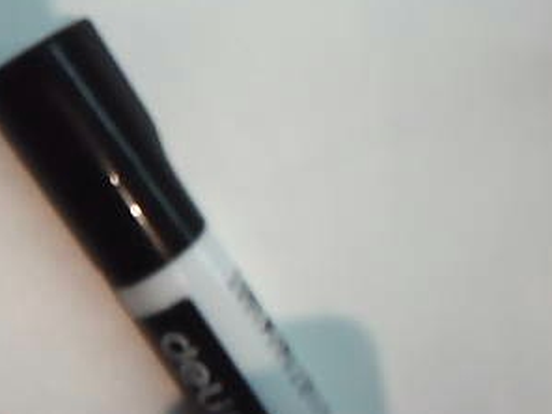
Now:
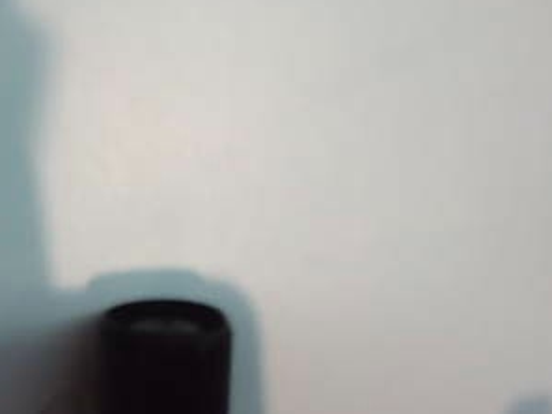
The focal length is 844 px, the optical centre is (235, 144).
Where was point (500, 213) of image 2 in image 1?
[406, 65]
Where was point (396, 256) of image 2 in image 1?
[317, 97]
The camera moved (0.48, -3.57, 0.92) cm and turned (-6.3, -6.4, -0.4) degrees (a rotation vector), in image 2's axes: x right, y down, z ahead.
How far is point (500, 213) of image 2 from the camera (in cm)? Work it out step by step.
Match in image 1: (406, 65)
Lens distortion: small
Without the rotation = (406, 65) rotated by (6.3, 6.4, 0.4) degrees = (512, -32)
Parallax in y = -32 - 213 = -245 px
Pixels from centre = -32 - 144 = -176 px
Depth = (focal length * move down - pixels from centre * move ahead) / parallax = (844 * (-3.57) - (-176) * 0.92) / (-245) = (-3013.08 - (-161.92)) / (-245) = -2851.16 / (-245) = 11.6 cm
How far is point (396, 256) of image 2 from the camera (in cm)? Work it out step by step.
Match in image 1: (317, 97)
Lens distortion: small
Without the rotation = (317, 97) rotated by (6.3, 6.4, 0.4) degrees = (416, 2)
Parallax in y = 2 - 256 = -254 px
Pixels from centre = 2 - 144 = -142 px
Depth = (focal length * move down - pixels from centre * move ahead) / parallax = (844 * (-3.57) - (-142) * 0.92) / (-254) = (-3013.08 - (-130.64)) / (-254) = -2882.44 / (-254) = 11.3 cm
